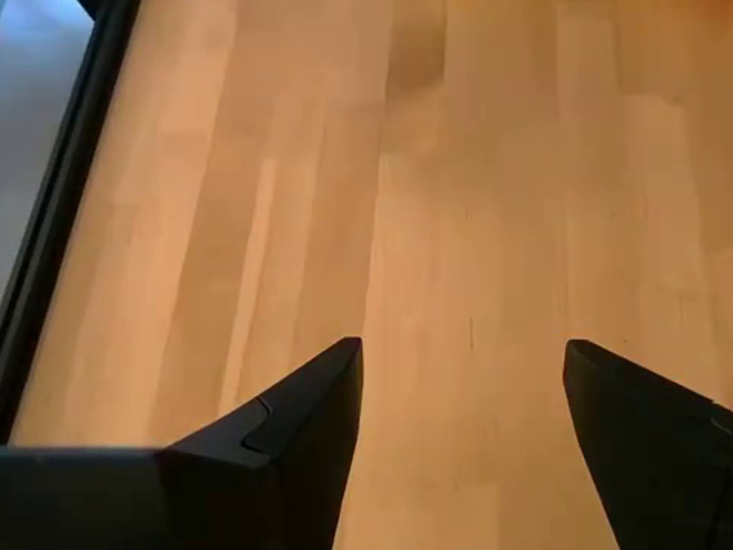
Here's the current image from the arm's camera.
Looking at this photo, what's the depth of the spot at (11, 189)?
1594 mm.

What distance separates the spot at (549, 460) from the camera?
299 mm.

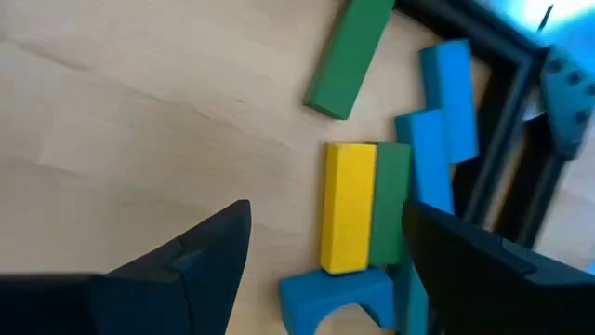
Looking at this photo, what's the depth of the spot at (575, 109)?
207 mm.

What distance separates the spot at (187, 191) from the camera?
162 mm.

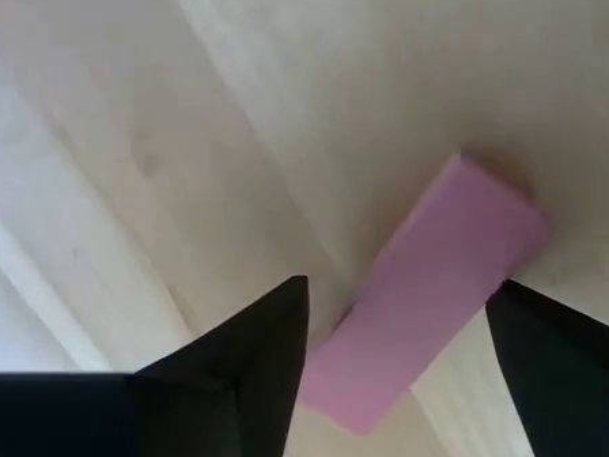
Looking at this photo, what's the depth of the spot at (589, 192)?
92 mm.

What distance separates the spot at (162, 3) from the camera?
105 mm.

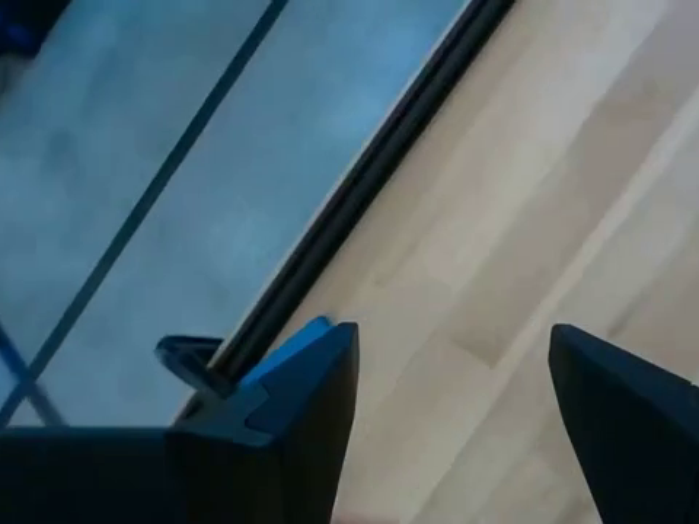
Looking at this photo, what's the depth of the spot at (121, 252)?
1740 mm.

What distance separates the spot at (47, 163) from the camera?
2043 mm.

